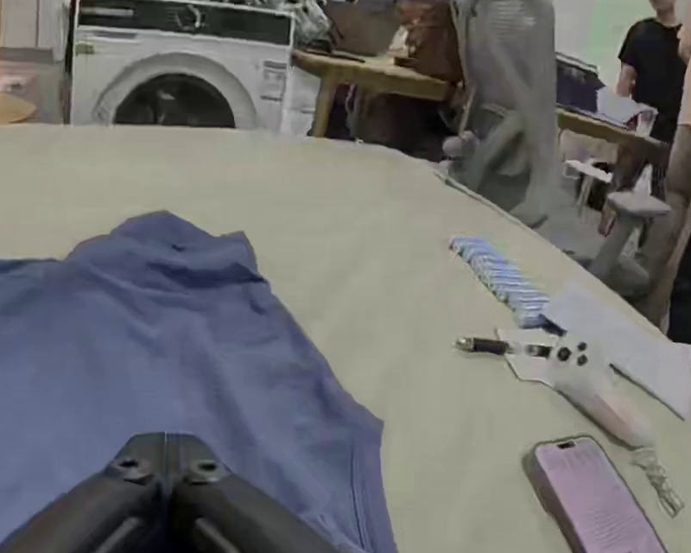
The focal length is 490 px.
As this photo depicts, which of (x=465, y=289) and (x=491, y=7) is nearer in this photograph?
(x=465, y=289)

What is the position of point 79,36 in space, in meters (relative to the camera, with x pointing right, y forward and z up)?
(-0.637, 1.002, 0.612)

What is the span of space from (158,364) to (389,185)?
0.64 metres

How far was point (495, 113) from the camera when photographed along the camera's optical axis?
3.823 feet

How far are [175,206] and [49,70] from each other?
5.23 metres

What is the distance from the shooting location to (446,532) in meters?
0.28

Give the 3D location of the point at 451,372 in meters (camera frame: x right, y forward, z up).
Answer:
(0.094, 0.423, -0.081)

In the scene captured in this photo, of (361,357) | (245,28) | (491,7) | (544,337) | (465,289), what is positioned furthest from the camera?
(245,28)

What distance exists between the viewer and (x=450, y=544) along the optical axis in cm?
27.4

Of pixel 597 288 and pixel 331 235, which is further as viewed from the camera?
pixel 597 288

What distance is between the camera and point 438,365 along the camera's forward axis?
42.6 cm

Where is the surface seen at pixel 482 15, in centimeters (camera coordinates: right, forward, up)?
(35.7, 103.5, 57.1)

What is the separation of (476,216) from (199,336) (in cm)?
60.2

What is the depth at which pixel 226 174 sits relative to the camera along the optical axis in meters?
0.74

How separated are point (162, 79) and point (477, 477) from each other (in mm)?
1197

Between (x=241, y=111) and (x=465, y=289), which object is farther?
(x=241, y=111)

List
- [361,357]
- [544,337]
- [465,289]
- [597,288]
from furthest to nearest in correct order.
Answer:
[597,288], [465,289], [544,337], [361,357]

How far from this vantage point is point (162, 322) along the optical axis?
0.36 meters

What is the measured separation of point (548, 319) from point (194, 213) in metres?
0.43

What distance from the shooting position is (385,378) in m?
0.40

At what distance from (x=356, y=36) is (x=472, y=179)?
0.78 meters

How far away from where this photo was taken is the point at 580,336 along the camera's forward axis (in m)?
0.46

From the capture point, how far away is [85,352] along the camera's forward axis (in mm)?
311
